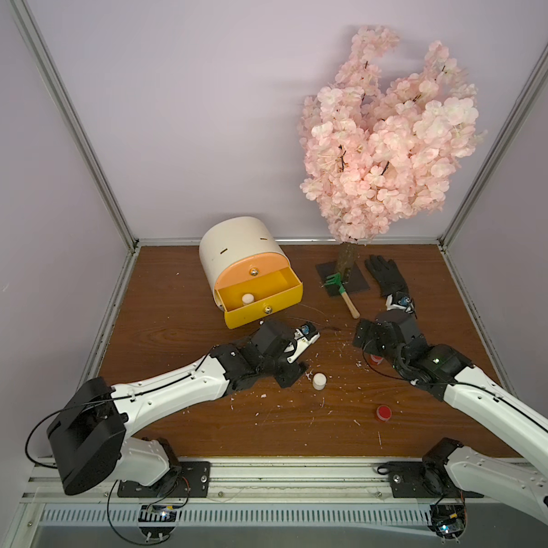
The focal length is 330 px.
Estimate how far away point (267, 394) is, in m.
0.874
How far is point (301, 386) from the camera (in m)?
0.887
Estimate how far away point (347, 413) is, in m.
0.842
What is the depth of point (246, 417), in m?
0.843
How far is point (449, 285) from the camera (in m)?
1.120
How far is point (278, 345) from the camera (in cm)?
62.2
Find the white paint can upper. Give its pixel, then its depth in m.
(319, 380), 0.866 m
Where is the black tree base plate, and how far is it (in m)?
(355, 281), 1.105 m
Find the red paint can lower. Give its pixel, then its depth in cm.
(384, 412), 81.4 cm
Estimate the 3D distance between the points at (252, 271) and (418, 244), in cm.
73.5
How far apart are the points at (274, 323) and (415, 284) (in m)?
0.668
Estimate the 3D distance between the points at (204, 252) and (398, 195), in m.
0.578
